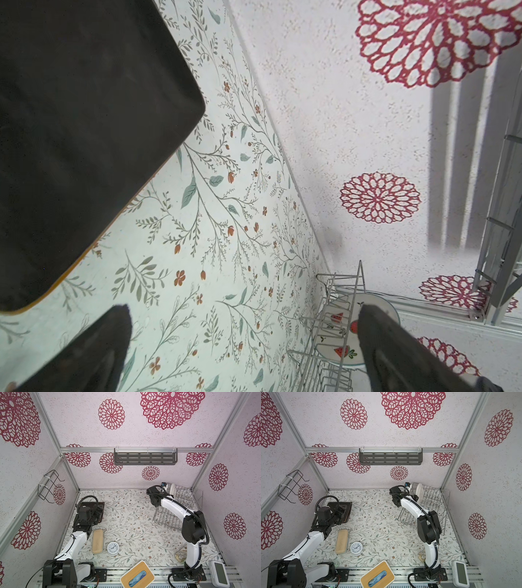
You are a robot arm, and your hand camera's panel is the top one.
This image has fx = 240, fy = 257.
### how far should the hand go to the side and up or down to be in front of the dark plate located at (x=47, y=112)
11.4 centimeters left, then 5.6 centimeters up

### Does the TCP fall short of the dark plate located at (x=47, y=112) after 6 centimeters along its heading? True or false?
true

